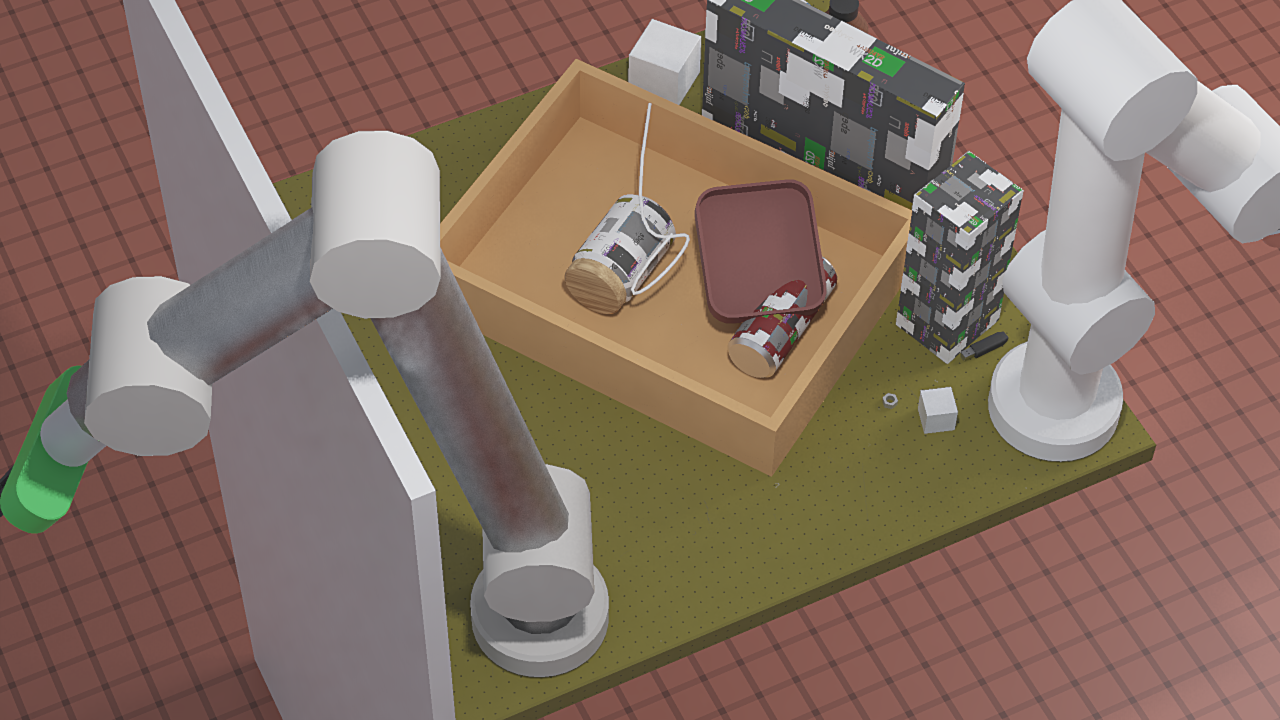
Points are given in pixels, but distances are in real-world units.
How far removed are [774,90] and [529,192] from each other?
0.273 metres

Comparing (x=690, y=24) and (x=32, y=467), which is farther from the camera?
(x=690, y=24)

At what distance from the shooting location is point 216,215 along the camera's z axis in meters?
2.510

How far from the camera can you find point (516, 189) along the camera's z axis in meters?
2.821

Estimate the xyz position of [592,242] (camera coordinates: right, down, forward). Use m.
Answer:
(-0.046, -0.115, 2.712)

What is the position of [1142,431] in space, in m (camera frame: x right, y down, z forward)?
(0.482, 0.069, 2.669)

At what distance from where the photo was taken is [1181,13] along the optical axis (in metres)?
4.222

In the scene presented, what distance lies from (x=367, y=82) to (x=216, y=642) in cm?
96.7

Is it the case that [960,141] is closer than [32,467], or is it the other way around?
[32,467]

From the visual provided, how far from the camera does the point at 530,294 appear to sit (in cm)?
275.5

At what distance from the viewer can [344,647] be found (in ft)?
9.010

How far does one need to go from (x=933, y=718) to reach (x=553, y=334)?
3.505ft

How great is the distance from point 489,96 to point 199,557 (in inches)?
34.56

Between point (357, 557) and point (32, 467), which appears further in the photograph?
point (357, 557)

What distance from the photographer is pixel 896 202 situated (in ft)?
9.106

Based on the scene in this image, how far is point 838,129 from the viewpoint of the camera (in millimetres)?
2750

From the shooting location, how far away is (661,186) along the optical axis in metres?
2.839
